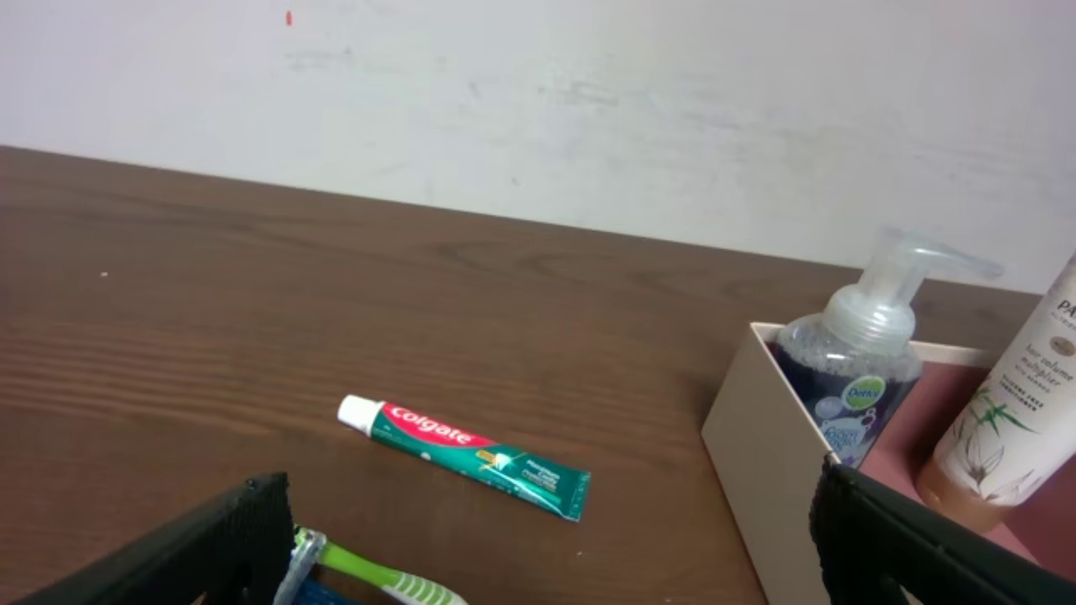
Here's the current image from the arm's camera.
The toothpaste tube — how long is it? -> 145 mm
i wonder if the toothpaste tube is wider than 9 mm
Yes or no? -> yes
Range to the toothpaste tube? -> 293 mm
